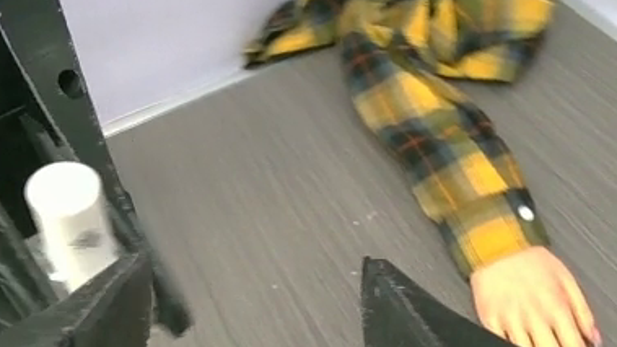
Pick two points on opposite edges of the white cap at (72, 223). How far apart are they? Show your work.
Real size ≈ 1.7 cm
Endpoints: (40, 234), (106, 212)
Size in the image = √((106 − 40)² + (234 − 212)²) = 70 px
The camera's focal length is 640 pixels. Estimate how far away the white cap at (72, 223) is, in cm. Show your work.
Depth = focal length × real size / size in the image = 640 × 1.7 / 70 = 15.5 cm
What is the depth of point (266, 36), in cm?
77.8
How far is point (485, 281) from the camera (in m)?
0.530
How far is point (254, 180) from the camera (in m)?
0.658
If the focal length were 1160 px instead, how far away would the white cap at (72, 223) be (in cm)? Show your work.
Depth = focal length × real size / size in the image = 1160 × 1.7 / 70 = 28.2 cm
